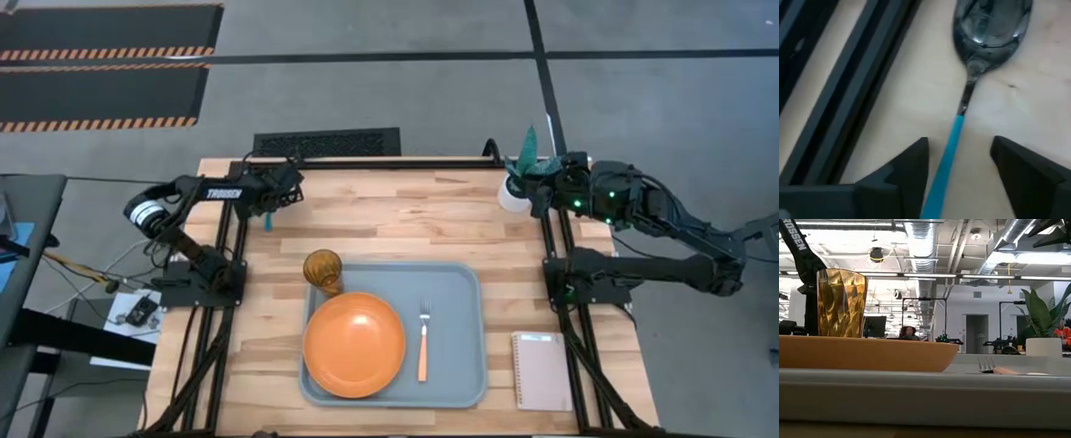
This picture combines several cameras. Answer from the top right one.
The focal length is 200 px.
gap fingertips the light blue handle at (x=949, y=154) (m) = 0.014
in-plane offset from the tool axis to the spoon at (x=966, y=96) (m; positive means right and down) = 0.001, -0.028
